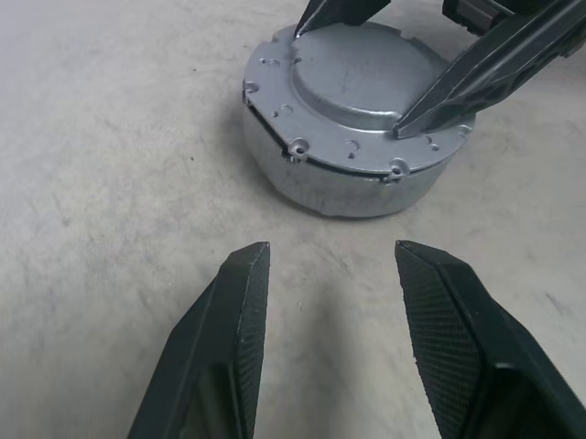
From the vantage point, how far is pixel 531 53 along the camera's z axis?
0.362 ft

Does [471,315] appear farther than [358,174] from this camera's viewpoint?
No

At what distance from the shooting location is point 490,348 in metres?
0.059

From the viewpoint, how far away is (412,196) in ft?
0.407

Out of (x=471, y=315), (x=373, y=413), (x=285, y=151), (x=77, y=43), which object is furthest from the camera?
(x=77, y=43)

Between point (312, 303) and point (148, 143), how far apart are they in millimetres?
91

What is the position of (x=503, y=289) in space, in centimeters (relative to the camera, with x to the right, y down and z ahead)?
(6.8, 2.2, 11.7)

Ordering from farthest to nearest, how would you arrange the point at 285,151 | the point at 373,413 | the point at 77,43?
the point at 77,43
the point at 285,151
the point at 373,413

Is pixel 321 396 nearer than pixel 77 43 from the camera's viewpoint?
Yes

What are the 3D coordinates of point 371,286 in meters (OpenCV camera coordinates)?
(0.024, 0.021, 0.114)

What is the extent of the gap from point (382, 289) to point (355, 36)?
10.0 centimetres

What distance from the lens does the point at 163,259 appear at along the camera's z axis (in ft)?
0.376

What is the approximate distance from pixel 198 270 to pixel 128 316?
2.4cm

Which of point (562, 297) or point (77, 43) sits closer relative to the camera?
point (562, 297)

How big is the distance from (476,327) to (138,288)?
0.091m

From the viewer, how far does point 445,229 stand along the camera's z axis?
12.9 cm

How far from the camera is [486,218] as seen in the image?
0.134m

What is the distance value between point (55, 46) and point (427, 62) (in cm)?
17.2

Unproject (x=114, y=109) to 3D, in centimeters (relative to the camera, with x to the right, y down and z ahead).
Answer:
(-7.6, -4.8, 15.2)

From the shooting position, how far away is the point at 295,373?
0.097 metres

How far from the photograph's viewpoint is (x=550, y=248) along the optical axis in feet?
0.425

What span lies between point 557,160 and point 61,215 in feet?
0.646

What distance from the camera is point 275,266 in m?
0.116
